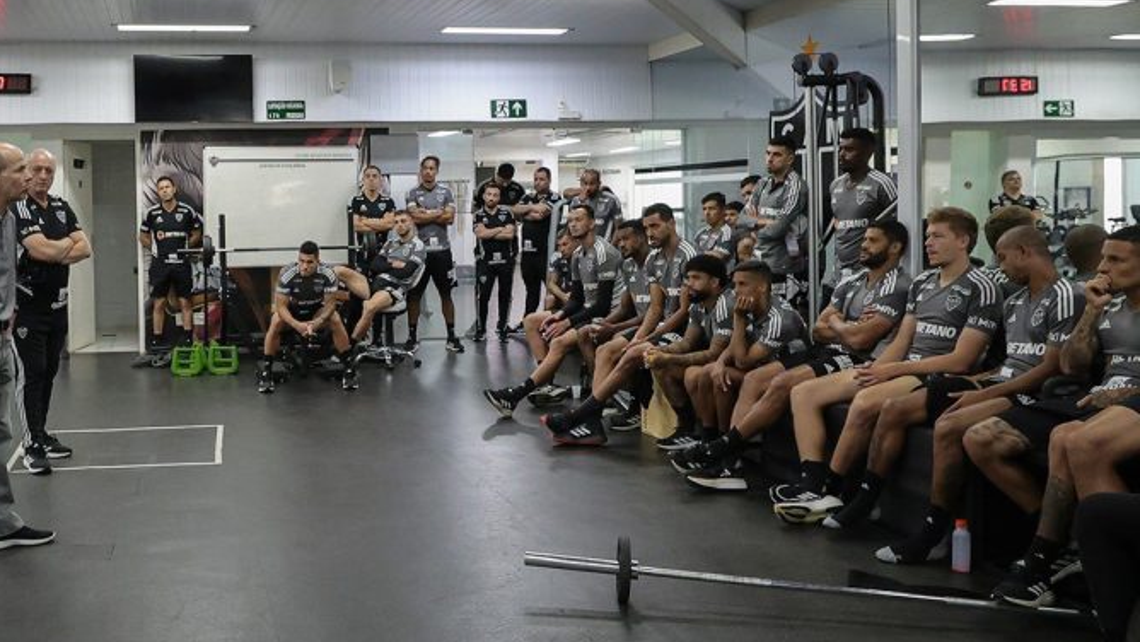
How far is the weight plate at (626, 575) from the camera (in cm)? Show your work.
Edges: (625, 536), (625, 614)
Real span ≈ 23.4 cm
Apparent span = 614 - 536 = 78 px
Focal length ≈ 1190 px
Depth = focal length * real span / apparent span = 1190 * 23.4 / 78 = 357.0 cm
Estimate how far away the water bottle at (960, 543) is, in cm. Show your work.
Edges: (961, 518), (961, 575)
Real span ≈ 18.6 cm
Apparent span = 575 - 518 = 57 px
Depth = focal length * real span / apparent span = 1190 * 18.6 / 57 = 388.3 cm
